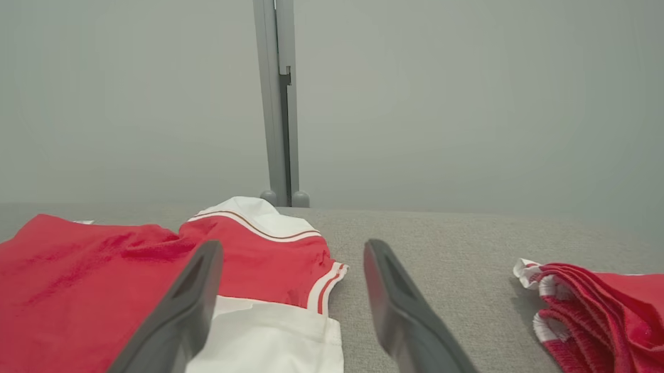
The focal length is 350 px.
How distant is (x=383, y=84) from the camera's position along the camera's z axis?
697 mm

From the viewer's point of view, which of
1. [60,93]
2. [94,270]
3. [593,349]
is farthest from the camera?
[60,93]

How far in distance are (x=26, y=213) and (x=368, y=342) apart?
20.41 inches

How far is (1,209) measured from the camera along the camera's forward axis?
1.544 feet

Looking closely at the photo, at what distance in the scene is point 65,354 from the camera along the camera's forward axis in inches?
8.55

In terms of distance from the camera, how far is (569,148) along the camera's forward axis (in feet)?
2.378

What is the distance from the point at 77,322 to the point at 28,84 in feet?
2.482

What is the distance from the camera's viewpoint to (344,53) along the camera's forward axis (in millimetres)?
678

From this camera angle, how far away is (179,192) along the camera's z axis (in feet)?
2.664

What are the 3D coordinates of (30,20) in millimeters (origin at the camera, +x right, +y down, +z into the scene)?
(-622, -349, 664)

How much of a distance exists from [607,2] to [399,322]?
2.507ft

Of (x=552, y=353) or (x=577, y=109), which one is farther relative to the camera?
(x=577, y=109)

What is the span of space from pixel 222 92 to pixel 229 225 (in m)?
0.463

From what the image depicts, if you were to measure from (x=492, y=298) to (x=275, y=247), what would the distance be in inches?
7.79

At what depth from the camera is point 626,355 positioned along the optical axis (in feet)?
0.643

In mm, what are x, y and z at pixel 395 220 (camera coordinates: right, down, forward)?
(76, 42, 440)

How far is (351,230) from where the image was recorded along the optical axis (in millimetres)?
411

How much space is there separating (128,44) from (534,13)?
0.743 meters

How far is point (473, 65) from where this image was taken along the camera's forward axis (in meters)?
0.676

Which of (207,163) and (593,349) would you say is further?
(207,163)

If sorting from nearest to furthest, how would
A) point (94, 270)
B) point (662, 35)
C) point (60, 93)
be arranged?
1. point (94, 270)
2. point (662, 35)
3. point (60, 93)

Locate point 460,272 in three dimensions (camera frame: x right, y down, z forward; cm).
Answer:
(12.0, 8.2, 34.2)

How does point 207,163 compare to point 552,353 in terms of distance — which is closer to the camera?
point 552,353
